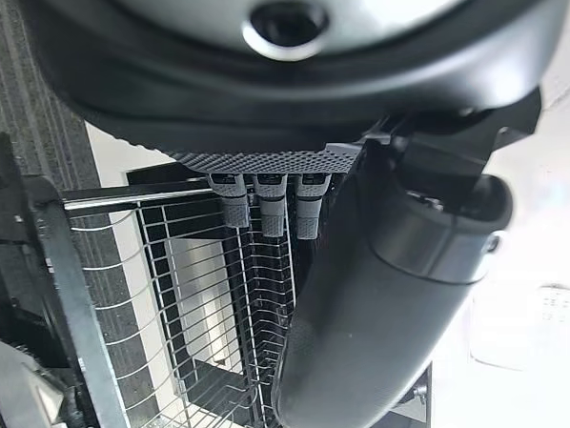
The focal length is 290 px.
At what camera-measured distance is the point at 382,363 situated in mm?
67

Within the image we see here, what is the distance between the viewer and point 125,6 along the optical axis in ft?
0.14

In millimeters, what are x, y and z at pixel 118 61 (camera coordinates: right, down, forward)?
(-26, -23, 47)

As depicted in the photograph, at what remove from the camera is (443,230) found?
0.05 m

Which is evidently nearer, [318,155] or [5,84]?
[318,155]

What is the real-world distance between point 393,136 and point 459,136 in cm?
1.2

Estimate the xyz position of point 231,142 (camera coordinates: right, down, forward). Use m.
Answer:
(-0.012, -0.015, 0.063)

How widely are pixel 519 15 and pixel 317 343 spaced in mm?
72

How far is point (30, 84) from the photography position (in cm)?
61.1

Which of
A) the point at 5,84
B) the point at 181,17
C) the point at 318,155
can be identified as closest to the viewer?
the point at 181,17

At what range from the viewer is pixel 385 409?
3.03 inches

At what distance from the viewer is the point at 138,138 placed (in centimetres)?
6.4

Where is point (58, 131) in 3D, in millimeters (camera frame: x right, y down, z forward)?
(-489, -178, 653)

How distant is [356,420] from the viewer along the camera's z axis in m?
0.08

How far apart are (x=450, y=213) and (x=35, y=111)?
0.81 metres

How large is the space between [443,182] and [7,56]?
829mm

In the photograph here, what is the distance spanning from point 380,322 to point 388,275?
0.01m

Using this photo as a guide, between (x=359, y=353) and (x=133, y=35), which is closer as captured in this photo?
(x=133, y=35)

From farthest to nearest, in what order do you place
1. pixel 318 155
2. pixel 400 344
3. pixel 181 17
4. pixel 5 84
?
pixel 5 84
pixel 318 155
pixel 400 344
pixel 181 17

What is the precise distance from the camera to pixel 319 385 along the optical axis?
77mm

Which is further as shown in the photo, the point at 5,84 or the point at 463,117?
the point at 5,84

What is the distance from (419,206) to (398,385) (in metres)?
0.05

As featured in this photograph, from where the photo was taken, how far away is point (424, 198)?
52mm
